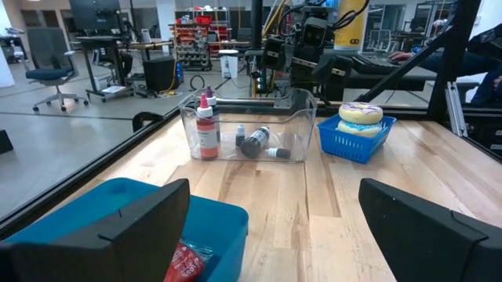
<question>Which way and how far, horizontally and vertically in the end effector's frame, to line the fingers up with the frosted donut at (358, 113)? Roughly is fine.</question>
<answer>Aligning the claw with the frosted donut at (358, 113) in the end effector's frame takes 7 inches to the right and 2 inches down.</answer>
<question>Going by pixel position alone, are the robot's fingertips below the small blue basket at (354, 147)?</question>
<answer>Yes.</answer>
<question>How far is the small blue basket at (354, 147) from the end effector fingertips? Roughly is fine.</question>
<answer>The straight-line distance between the gripper tips and the small blue basket at (354, 147) is 16 inches.</answer>
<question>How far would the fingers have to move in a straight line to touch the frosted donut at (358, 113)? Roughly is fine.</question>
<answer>The gap between the jaw tips and the frosted donut at (358, 113) is about 17 inches.</answer>
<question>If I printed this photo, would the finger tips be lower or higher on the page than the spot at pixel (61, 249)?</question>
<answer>In the photo, the finger tips appear higher than the spot at pixel (61, 249).</answer>
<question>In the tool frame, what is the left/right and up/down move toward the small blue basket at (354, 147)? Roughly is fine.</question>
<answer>The alignment correction needed for the small blue basket at (354, 147) in the gripper's own frame is 7 inches to the right and 4 inches down.</answer>
